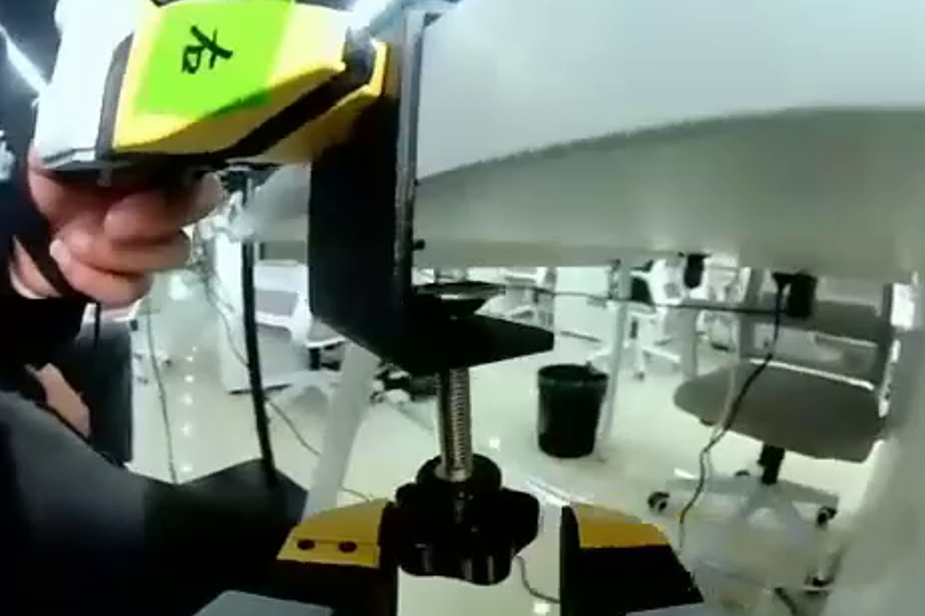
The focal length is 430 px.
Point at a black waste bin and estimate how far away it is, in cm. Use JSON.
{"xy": [570, 406], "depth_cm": 130.2}
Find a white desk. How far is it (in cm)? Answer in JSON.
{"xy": [729, 121], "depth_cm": 2.3}
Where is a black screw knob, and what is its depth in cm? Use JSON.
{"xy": [464, 516], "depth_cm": 8.9}
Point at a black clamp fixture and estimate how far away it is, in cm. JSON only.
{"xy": [356, 239], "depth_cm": 6.6}
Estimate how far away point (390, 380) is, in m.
1.810
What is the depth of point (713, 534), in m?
0.837
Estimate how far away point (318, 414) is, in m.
1.478
